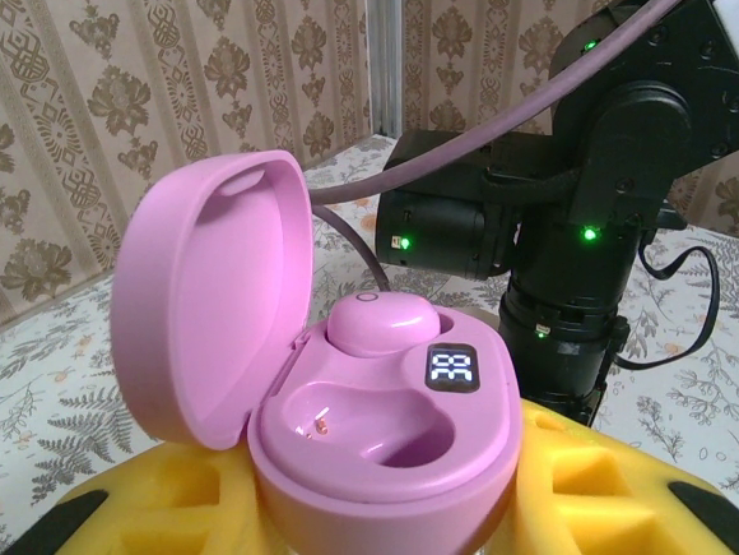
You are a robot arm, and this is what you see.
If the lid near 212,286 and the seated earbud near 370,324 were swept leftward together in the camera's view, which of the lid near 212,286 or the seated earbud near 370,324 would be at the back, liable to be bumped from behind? the seated earbud
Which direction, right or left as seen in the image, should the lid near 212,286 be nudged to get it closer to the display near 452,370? right
